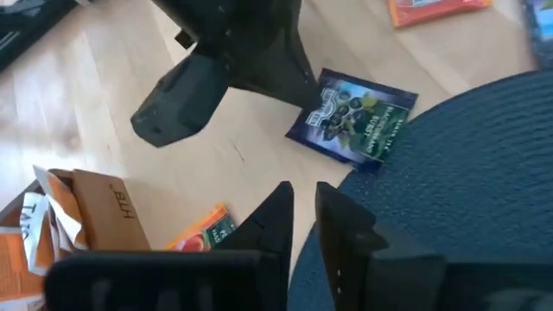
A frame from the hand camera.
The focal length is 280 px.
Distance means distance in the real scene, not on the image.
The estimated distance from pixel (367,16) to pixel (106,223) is 10.7 inches.
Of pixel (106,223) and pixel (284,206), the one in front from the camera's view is pixel (284,206).
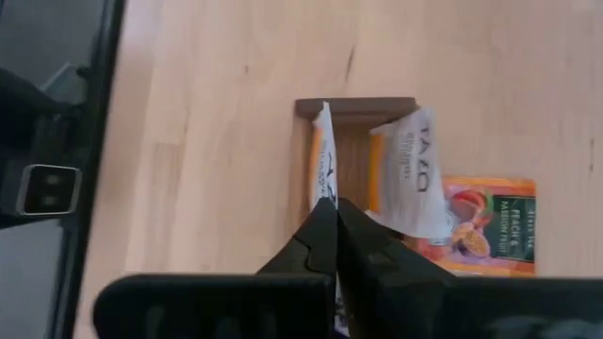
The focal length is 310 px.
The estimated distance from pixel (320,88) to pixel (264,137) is 2.4 inches.
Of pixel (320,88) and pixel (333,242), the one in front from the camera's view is pixel (333,242).
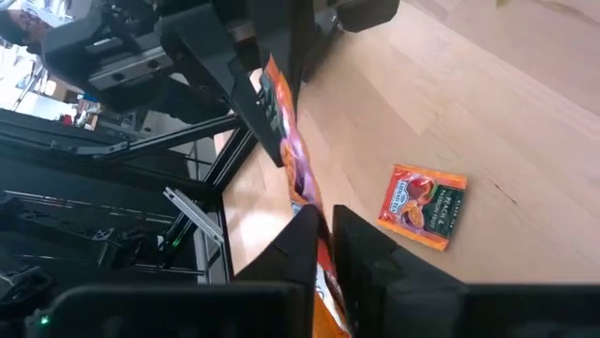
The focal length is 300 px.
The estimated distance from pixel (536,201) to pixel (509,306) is 9.1 inches.
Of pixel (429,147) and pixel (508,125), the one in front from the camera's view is pixel (508,125).
